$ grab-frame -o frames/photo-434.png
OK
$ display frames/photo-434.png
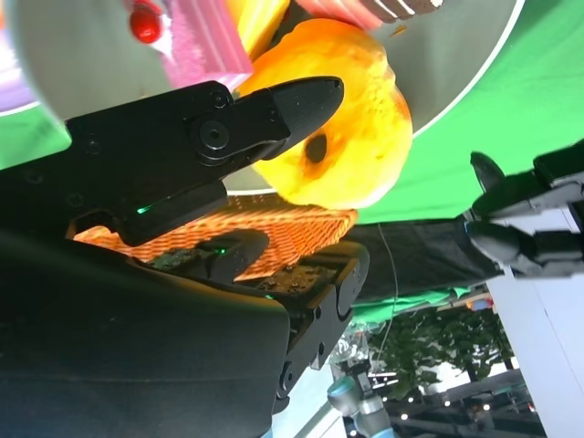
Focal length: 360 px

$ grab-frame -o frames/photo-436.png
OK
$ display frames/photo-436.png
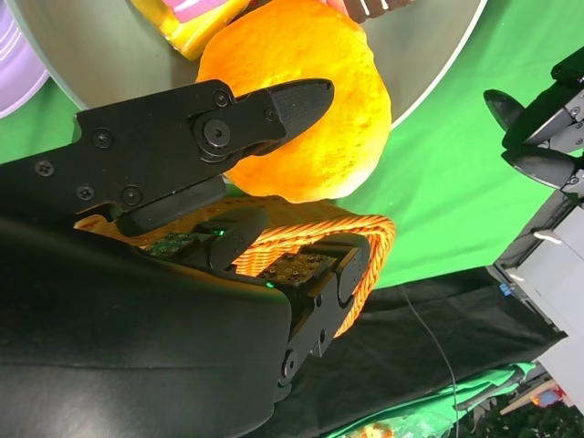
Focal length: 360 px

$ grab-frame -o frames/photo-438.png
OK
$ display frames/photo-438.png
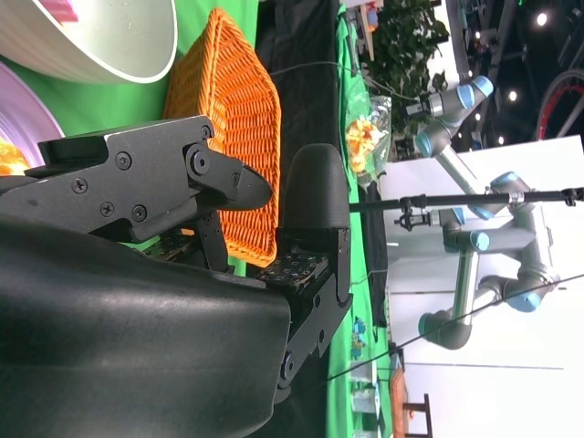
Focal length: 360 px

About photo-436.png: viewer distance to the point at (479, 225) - 0.518 m
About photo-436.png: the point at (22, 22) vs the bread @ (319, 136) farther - The bread @ (319, 136)
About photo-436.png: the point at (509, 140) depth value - 0.221 m
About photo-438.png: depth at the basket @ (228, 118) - 0.543 m
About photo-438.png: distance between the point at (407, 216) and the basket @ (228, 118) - 1.025 m
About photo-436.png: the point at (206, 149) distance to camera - 0.081 m
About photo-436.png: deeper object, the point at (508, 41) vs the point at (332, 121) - The point at (508, 41)
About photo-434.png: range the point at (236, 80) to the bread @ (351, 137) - 0.067 m
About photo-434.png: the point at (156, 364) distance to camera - 0.054 m
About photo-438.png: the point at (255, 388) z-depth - 0.091 m
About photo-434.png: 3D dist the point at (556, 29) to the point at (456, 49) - 0.177 m
